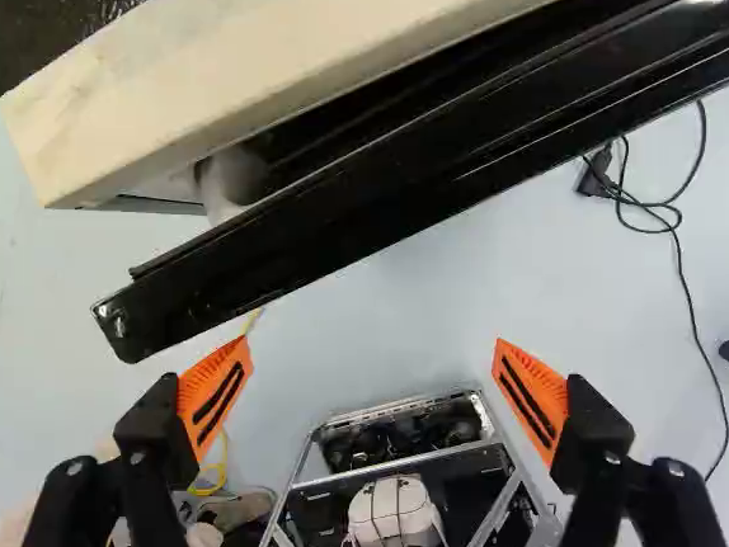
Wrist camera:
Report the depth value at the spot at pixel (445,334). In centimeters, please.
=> 94.4 centimeters
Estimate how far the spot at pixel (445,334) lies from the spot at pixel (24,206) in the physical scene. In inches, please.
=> 56.2 inches
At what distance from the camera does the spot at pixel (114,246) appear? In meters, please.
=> 0.981 meters
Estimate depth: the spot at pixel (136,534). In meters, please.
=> 0.083 meters
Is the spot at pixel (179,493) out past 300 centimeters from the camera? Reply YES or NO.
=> NO
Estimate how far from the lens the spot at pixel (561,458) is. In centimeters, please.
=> 11.3 centimeters
